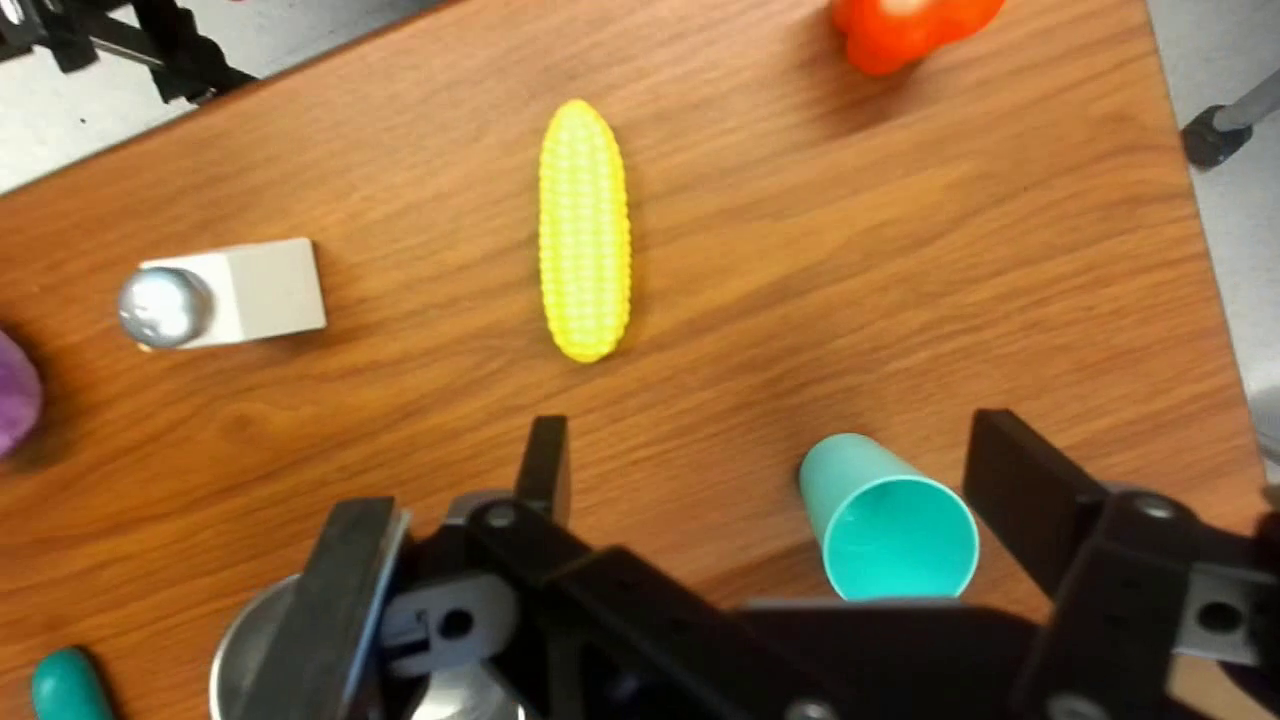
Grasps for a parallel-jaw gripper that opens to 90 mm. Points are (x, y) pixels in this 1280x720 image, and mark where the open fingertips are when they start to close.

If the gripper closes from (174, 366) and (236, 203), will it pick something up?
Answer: Yes

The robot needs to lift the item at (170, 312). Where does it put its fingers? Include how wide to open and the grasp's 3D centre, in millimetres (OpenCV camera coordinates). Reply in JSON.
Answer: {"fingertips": [[123, 259], [321, 337]], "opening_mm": 72, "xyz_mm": [-145, -22, 254]}

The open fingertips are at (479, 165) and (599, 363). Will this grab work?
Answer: No

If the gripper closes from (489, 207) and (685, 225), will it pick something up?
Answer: Yes

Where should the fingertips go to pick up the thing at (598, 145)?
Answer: [[519, 235], [657, 234]]

